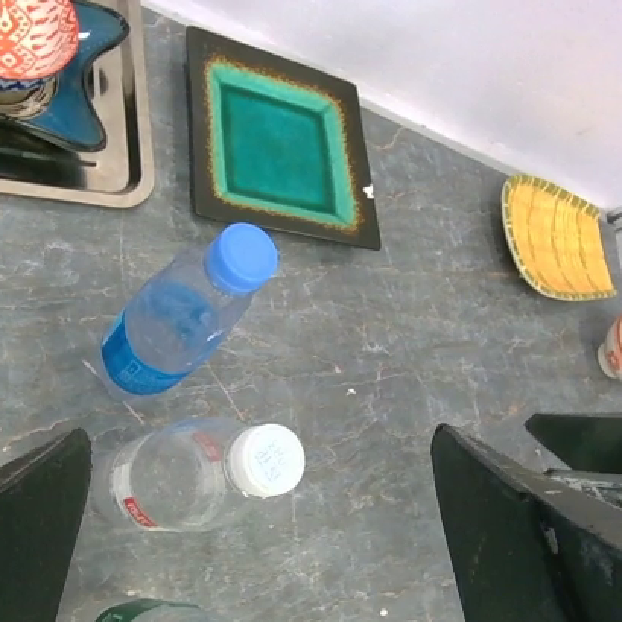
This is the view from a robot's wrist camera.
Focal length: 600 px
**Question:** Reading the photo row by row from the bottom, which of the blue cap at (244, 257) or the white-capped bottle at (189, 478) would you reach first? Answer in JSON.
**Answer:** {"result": "the white-capped bottle"}

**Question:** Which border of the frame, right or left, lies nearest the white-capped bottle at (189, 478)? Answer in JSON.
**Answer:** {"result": "left"}

